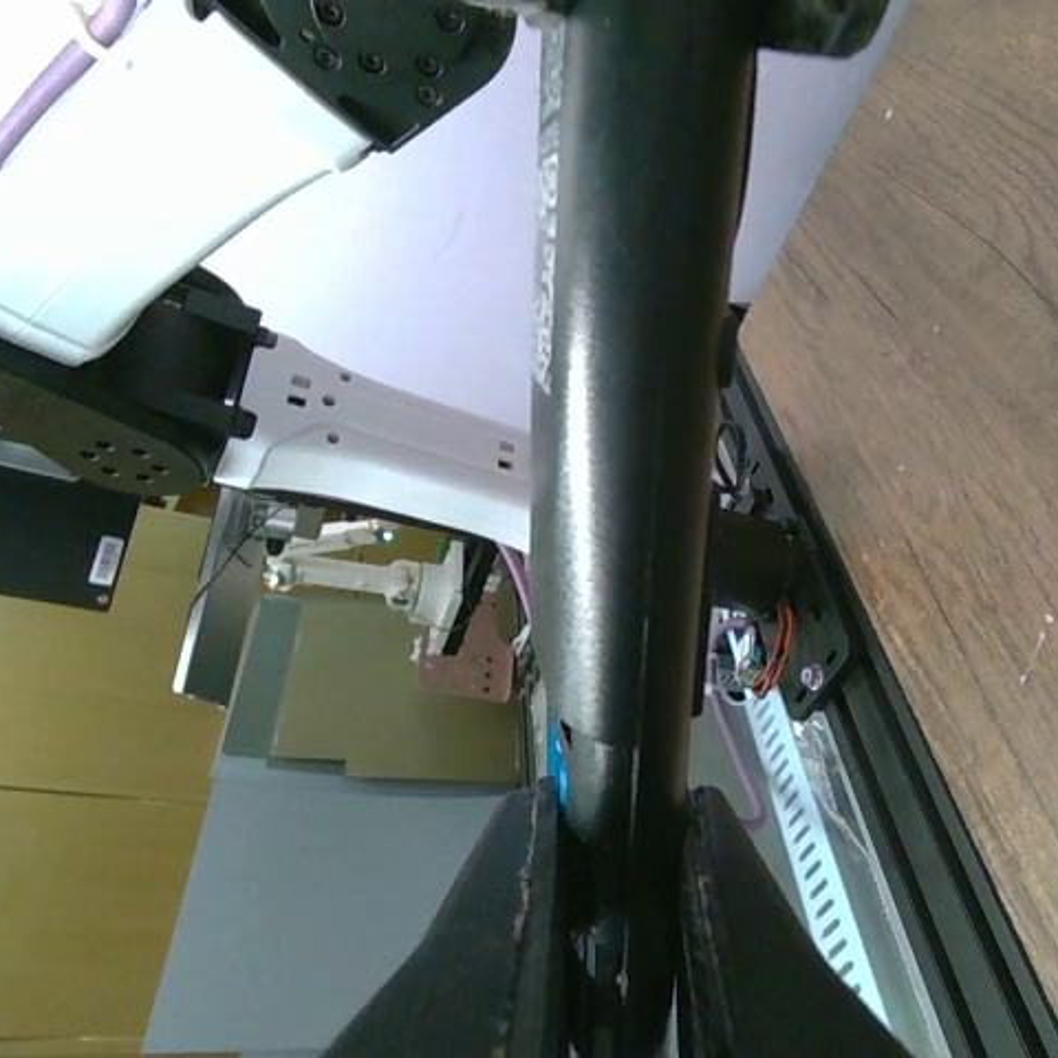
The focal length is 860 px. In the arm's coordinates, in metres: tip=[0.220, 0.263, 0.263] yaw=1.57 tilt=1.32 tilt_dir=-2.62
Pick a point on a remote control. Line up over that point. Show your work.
Remote control: at (627, 395)
Where the gripper would land: right of the picture
Offset right in the picture ≈ 0.045 m (measured in the arm's xy plane; from this camera angle, the point appears left of the landing spot)
Offset up in the picture ≈ 0.019 m
Picture right, in the arm's axes = (cos(yaw), sin(yaw)) = (cos(1.57), sin(1.57)) = (0.001, 1.000)
Picture up, in the arm's axes = (-sin(yaw), cos(yaw)) = (-1.000, 0.001)
Move = offset right × picture right + offset up × picture up = 0.045 × (0.001, 1.000) + 0.019 × (-1.000, 0.001) = (-0.019, 0.045) m
Target = tip + move = (0.220, 0.263) + (-0.019, 0.045) = (0.201, 0.308) m
Length of the move = √((-0.019)² + 0.045²) = 0.049 m
Lined up to begin with (within 0.02 m)? 0.049 ≥ 0.02, so no
